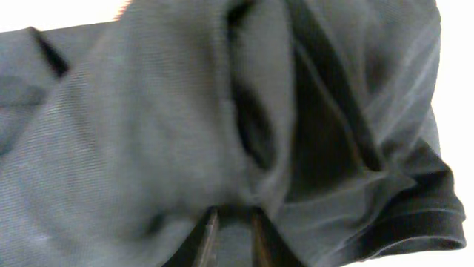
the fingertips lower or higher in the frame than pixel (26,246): higher
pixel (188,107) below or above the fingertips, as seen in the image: above
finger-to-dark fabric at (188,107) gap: 0.05 metres
